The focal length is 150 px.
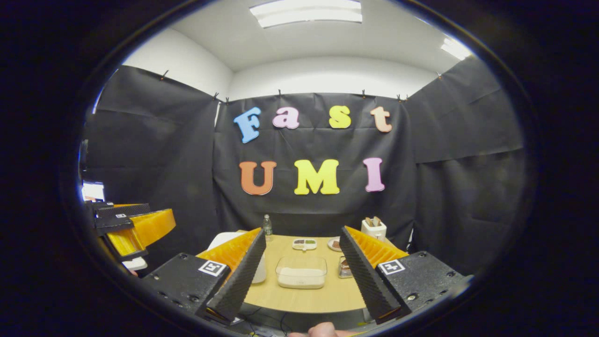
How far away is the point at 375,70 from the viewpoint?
146.3 cm

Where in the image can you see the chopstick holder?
(345, 267)

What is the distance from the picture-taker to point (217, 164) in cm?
114.8

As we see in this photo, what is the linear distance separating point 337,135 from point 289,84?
110.1 cm

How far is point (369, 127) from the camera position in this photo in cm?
124.4

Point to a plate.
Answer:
[334,243]

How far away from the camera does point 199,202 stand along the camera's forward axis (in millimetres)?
1009

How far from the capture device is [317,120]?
1281mm

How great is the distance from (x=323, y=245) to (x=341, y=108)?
1.338 meters

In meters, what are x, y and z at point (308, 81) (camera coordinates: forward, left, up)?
(1.601, -0.097, 1.317)

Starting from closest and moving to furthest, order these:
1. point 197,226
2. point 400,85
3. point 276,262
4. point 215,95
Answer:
point 276,262
point 197,226
point 215,95
point 400,85

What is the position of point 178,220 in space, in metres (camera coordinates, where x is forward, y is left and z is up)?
(0.883, 1.034, -0.473)

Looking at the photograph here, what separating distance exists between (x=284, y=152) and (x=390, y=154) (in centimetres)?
93.4

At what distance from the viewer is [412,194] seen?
1.064 m

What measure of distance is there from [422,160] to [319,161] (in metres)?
0.968

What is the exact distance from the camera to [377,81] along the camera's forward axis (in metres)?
1.417

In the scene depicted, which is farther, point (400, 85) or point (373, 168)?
point (400, 85)

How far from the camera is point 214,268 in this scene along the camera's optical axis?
58 millimetres

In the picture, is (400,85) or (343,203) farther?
(400,85)
